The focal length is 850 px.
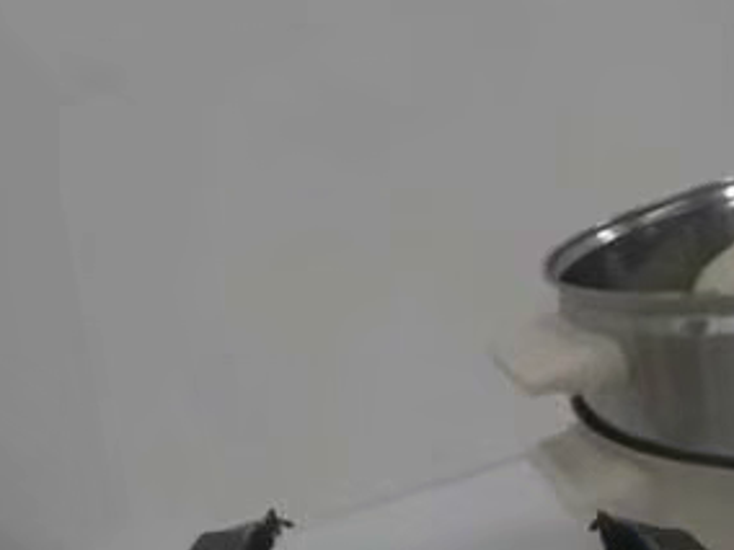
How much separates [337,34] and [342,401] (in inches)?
11.78

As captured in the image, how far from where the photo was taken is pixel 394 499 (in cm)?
74.3

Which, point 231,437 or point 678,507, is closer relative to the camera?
point 678,507

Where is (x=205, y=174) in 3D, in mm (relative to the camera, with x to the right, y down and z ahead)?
(-128, -79, 688)

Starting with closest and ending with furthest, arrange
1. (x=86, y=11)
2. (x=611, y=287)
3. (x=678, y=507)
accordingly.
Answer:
1. (x=678, y=507)
2. (x=611, y=287)
3. (x=86, y=11)

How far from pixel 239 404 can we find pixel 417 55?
1.054ft

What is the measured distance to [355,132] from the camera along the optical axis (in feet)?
2.27

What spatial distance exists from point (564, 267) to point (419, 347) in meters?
0.30

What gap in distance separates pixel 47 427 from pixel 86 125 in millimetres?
250

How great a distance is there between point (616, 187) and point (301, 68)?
0.28 metres

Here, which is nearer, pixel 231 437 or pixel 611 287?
pixel 611 287

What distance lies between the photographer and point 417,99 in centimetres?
69.1

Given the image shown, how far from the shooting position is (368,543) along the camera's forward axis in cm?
67.9

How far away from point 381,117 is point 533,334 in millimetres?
354

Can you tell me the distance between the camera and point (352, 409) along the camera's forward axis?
2.391 ft

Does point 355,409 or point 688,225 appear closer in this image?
point 688,225

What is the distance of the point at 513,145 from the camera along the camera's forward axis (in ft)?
2.30

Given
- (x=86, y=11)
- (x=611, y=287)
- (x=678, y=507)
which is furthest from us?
(x=86, y=11)

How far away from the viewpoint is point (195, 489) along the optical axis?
2.394 feet

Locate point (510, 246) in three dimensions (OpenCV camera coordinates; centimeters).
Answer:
(12.1, -2.3, 71.6)

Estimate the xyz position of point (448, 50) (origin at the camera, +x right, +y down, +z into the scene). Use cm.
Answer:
(6.5, -17.7, 68.7)

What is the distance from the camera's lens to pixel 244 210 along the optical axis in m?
0.69

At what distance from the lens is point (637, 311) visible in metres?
0.32
